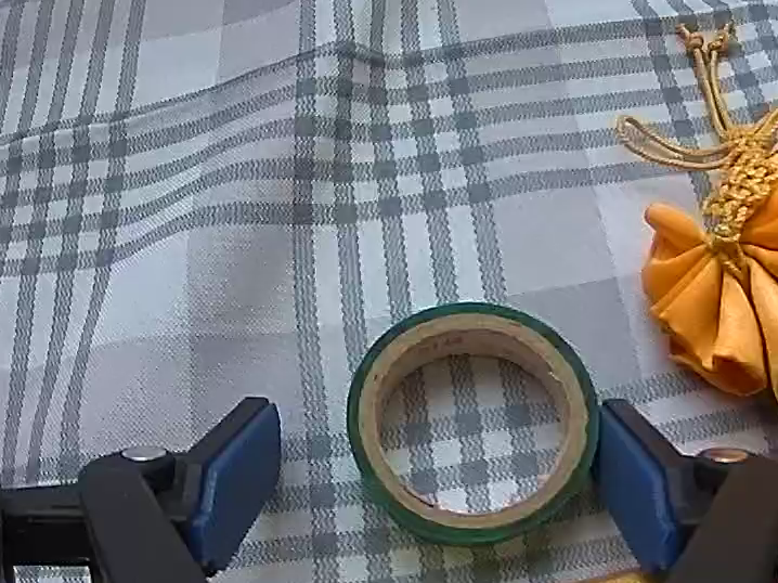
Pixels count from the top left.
<question>Hey, how wide's the green-edged tape roll? (Unit: centimeters)</question>
<answer>approximately 4.8 centimetres</answer>
